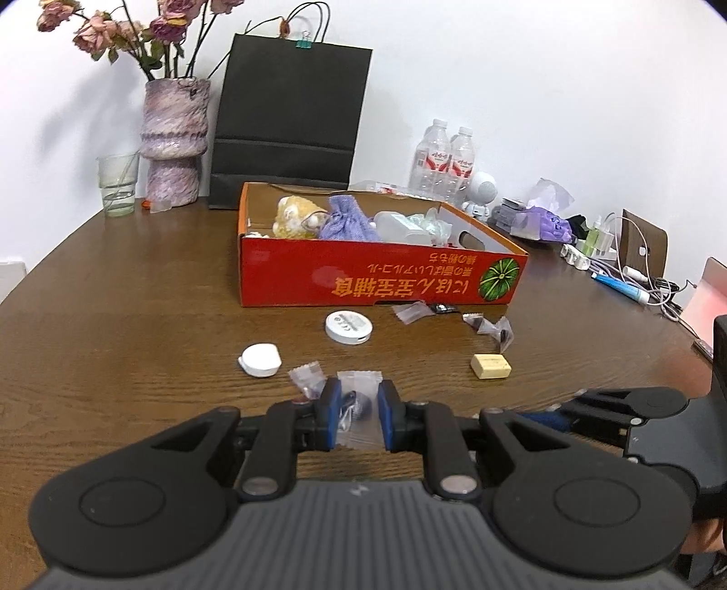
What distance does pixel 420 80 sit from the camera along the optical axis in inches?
24.86

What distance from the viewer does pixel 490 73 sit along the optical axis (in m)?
0.65

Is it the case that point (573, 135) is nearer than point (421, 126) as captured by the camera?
No

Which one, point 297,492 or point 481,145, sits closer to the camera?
point 297,492

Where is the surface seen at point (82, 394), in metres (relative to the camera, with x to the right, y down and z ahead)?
(-0.199, 0.064, 0.174)

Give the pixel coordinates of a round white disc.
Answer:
(349, 326)

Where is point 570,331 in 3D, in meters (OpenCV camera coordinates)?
(0.279, 0.036, 0.389)

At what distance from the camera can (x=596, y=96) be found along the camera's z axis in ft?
2.36

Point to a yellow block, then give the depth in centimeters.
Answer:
(491, 366), 27.4 centimeters

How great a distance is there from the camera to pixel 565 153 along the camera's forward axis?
2.651 ft

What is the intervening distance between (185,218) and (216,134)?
15.6cm

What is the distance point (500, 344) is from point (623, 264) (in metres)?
0.93

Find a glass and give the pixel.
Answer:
(117, 186)

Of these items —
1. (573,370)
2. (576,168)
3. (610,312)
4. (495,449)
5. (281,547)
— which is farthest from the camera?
(576,168)

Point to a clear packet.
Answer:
(359, 425)

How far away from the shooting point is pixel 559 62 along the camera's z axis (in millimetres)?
648

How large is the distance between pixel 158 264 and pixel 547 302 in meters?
0.53

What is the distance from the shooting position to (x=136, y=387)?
0.20 meters

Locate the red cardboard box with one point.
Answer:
[382,277]

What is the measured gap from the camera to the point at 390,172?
2.419 ft

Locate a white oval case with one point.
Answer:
[260,360]

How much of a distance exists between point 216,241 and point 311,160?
245 mm

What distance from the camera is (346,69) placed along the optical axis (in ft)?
1.63
